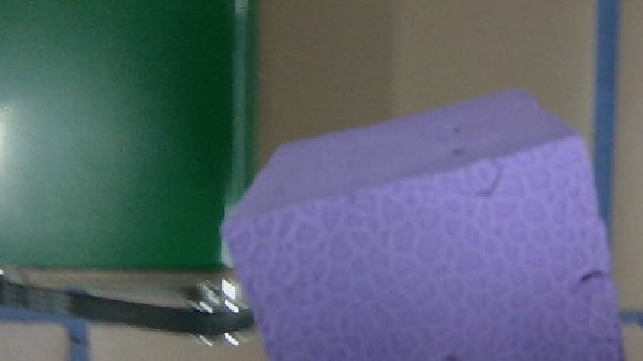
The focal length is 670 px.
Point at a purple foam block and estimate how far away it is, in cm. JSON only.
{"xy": [423, 261], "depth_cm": 11.4}
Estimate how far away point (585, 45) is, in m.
0.296
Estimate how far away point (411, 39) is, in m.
0.297
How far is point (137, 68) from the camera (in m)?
0.261
